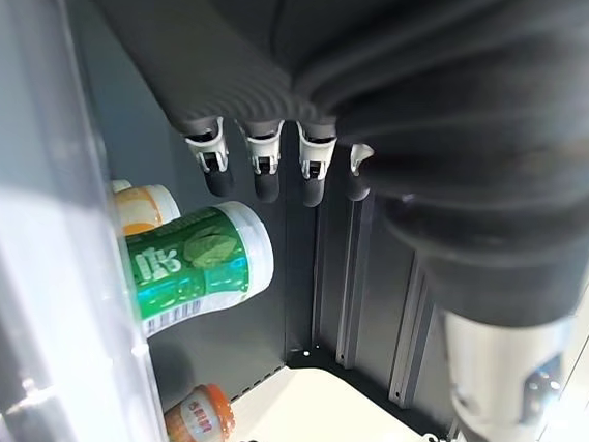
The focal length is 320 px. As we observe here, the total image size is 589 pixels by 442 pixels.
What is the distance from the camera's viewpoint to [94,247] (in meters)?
0.09

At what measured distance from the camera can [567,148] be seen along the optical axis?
5.1 cm

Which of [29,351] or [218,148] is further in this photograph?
[218,148]

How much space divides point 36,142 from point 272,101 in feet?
0.17

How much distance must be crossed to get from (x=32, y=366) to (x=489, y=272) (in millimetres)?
104

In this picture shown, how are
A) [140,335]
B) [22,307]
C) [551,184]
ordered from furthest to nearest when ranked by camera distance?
[140,335]
[22,307]
[551,184]

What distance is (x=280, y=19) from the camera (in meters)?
0.06

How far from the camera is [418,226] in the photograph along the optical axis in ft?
0.22

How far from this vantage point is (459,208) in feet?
0.19

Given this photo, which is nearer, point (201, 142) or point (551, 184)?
point (551, 184)

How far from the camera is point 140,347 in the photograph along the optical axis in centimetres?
12.2

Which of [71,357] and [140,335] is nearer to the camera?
[71,357]

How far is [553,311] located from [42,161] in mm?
112

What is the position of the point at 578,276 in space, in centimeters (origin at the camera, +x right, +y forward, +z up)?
(5.5, 6.0, -1.1)

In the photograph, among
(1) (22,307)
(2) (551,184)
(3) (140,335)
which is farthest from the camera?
(3) (140,335)

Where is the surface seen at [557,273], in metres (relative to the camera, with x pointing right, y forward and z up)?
(0.049, 0.058, -0.010)

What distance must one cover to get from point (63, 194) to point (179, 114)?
0.04 m

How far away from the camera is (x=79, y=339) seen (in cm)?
8.7

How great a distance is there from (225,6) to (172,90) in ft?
0.10

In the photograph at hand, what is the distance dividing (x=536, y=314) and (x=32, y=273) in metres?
0.10

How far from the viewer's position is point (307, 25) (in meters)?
0.06

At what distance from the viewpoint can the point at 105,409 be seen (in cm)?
9.8

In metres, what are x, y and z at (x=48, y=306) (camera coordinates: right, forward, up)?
(-0.057, 0.077, -0.020)
